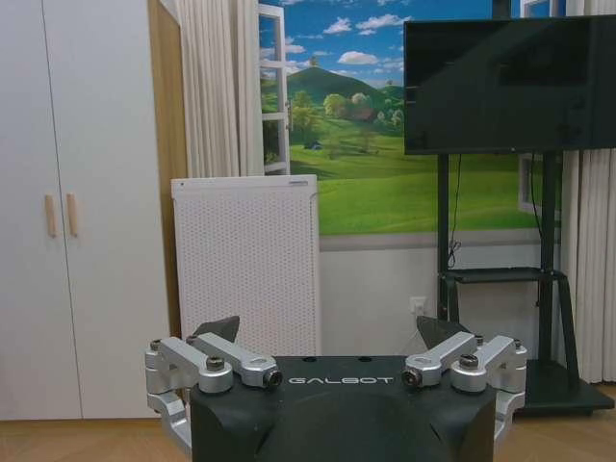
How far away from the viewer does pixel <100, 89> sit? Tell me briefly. That's 1.42 metres.
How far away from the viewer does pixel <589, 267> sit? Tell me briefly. That's 1.80 metres.
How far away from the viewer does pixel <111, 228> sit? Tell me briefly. That's 1.49 metres.
